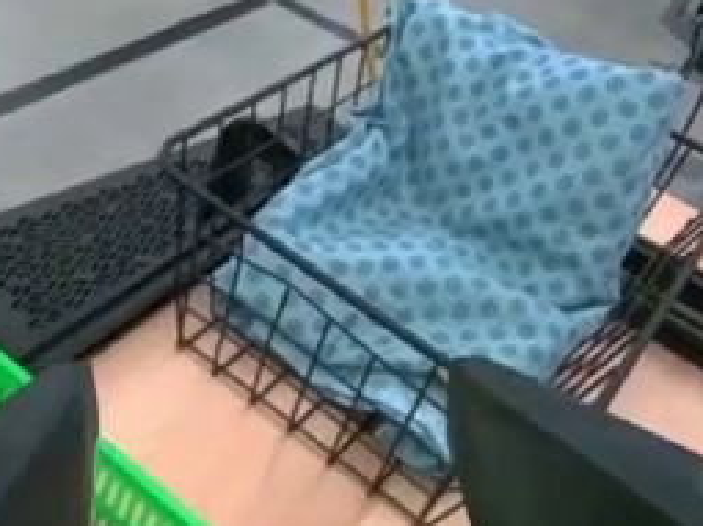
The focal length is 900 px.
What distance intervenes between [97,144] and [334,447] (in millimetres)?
1645

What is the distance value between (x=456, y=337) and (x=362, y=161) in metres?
0.117

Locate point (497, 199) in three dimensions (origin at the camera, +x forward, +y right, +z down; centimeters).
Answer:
(54.0, 8.2, -3.7)

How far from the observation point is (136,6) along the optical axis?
2480 mm

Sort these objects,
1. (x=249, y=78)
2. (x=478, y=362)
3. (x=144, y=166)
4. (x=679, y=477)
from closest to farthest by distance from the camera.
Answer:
(x=679, y=477) < (x=478, y=362) < (x=144, y=166) < (x=249, y=78)

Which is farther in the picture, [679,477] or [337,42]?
[337,42]

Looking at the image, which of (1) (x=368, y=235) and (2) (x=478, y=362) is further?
(1) (x=368, y=235)

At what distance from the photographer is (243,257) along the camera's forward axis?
0.483 metres

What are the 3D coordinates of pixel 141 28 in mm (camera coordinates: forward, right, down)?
(2395, -580, -649)

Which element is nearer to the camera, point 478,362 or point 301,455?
point 478,362

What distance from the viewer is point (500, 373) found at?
0.104 metres

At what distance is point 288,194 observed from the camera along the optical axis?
1.634 ft

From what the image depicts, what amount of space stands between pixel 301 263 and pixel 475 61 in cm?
20.3

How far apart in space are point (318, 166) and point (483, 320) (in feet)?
0.413

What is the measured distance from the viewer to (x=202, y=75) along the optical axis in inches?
90.60

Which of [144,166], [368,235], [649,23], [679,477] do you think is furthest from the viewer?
[649,23]

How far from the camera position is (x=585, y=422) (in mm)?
90

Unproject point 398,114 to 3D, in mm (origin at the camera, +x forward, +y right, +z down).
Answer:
(564, 27, -92)

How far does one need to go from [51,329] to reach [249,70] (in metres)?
2.012

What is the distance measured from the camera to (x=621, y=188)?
1.680 feet

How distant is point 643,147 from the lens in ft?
1.659

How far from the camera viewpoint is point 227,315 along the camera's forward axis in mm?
496

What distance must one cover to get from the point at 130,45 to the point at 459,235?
1.970 metres
